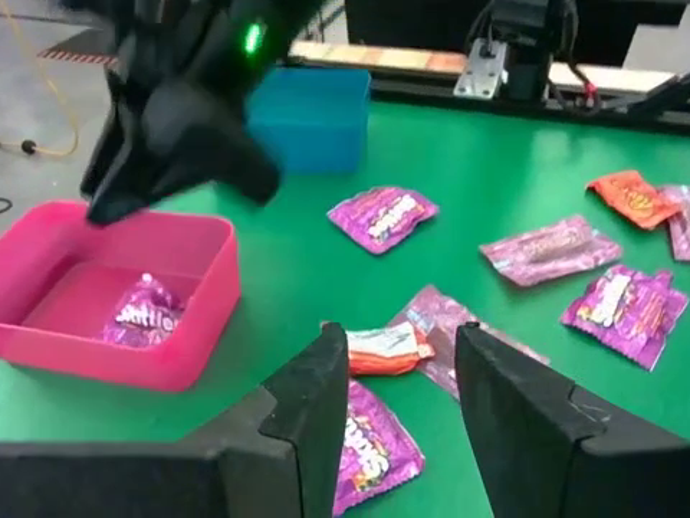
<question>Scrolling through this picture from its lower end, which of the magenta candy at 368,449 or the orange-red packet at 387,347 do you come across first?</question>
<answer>The magenta candy.</answer>
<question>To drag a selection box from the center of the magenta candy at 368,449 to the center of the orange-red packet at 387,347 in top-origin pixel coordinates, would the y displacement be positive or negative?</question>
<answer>Negative.</answer>
